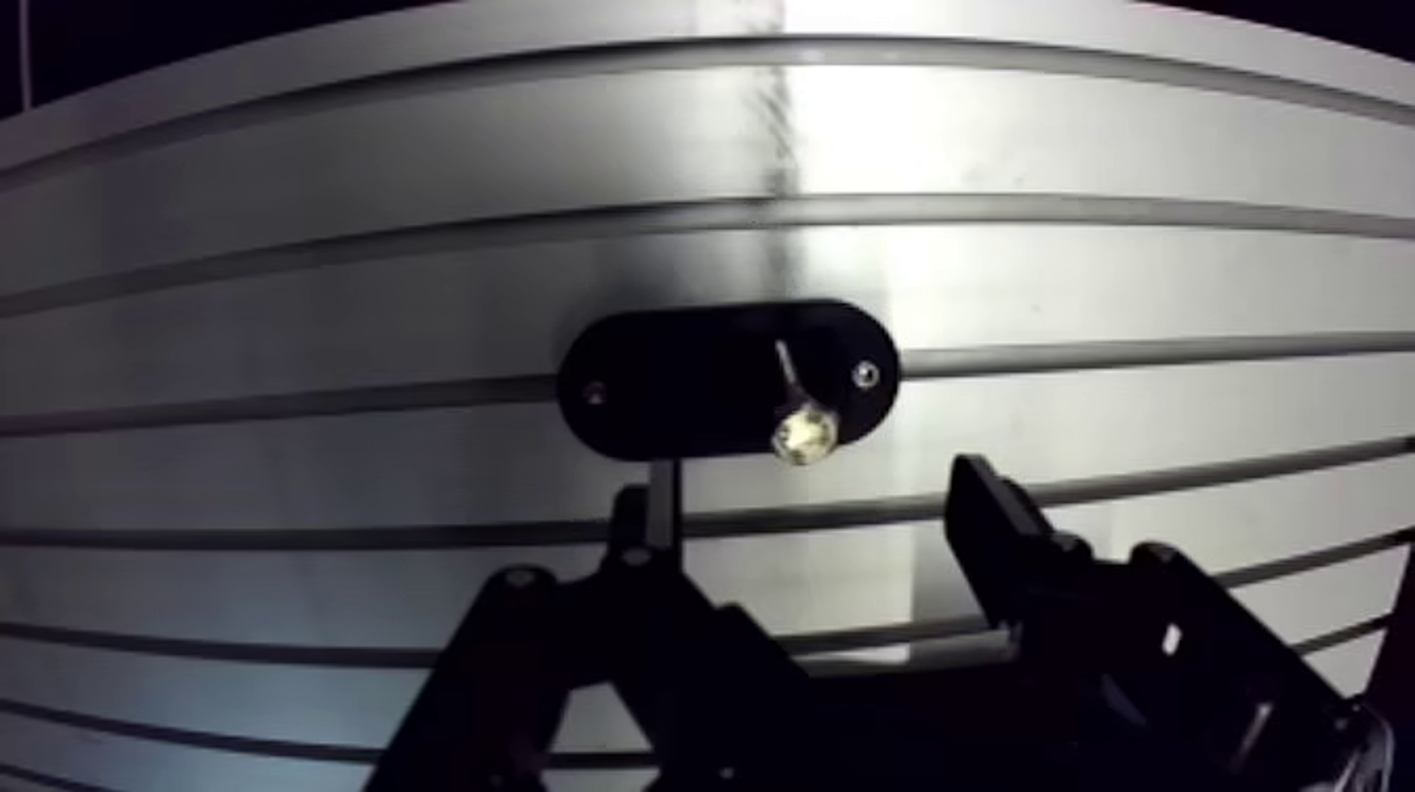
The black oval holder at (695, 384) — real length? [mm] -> Somewhere around 105 millimetres.
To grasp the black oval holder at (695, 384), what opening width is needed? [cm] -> 4.5 centimetres, roughly.
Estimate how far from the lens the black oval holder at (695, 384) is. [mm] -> I'd say 242 millimetres.
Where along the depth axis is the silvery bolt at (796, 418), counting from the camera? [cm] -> I'd estimate 19.9 centimetres.
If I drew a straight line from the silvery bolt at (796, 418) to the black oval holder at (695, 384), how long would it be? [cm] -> I get 5.0 centimetres.
